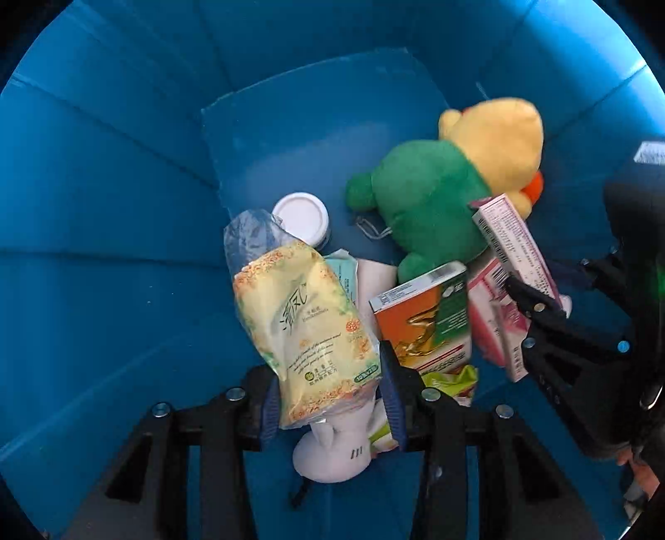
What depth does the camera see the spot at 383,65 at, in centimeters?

I'd estimate 21.0 cm.

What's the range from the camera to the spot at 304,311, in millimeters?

About 104 mm.

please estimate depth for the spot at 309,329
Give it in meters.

0.103 m from the camera.

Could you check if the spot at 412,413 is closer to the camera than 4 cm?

no

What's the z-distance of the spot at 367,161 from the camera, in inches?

Looks like 8.6 in.

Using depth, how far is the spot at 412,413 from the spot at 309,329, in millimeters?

About 52 mm apart.

